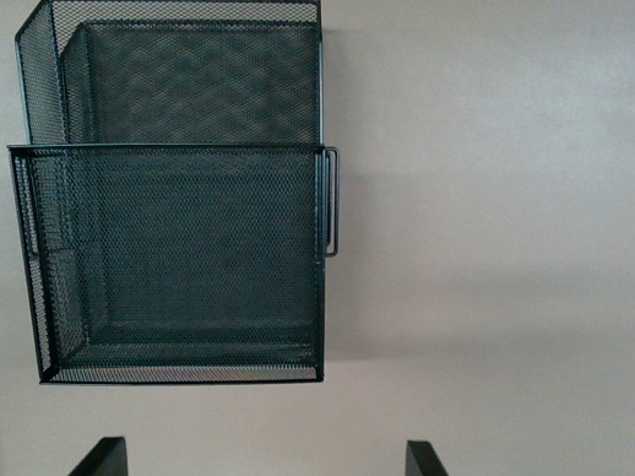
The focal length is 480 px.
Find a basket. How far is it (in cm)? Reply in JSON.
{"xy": [207, 261], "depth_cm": 53.0}
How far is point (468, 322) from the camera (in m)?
0.56
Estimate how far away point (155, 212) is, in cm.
51.9
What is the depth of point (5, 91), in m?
0.50
